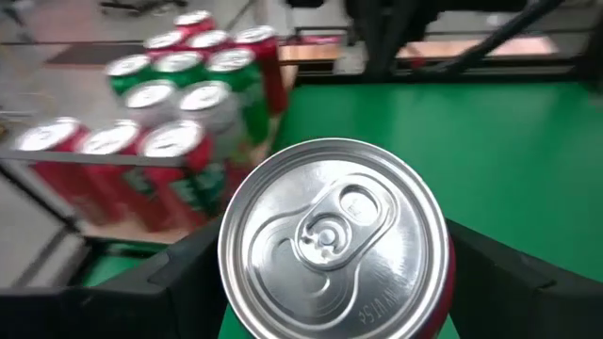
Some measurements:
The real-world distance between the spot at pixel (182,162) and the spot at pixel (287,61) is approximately 49.4 cm.
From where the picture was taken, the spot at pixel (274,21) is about 282.1 cm away.
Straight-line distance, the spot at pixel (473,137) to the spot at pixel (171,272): 50.9 cm.
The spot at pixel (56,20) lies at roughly 353.3 cm from the camera.
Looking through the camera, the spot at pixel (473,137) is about 47.3 cm away.
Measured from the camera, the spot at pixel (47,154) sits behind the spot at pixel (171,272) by 20.1 cm.
